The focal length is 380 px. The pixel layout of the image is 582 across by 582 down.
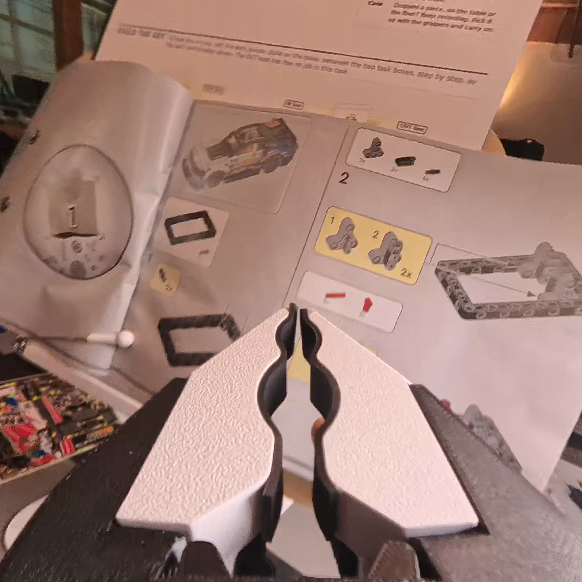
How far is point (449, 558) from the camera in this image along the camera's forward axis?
52mm

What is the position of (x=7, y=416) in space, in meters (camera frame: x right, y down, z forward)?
(-0.316, 0.145, 0.417)

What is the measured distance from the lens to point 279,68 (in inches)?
10.03

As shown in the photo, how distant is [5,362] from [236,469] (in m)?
0.580

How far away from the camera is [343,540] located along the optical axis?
0.069 metres

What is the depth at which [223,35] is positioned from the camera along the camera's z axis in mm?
276

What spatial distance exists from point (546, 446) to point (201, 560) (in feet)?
0.576

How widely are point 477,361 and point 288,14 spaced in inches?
9.33

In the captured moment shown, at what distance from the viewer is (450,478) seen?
0.216 feet

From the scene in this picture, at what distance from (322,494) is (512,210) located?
17.1 cm

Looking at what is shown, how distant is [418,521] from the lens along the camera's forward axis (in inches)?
2.29

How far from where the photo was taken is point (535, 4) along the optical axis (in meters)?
0.211

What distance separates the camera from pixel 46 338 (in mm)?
262

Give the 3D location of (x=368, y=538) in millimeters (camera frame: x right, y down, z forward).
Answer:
(14, 46, 63)

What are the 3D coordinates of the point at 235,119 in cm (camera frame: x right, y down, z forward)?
(-3.3, -9.9, 24.8)

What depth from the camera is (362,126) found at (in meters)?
0.215
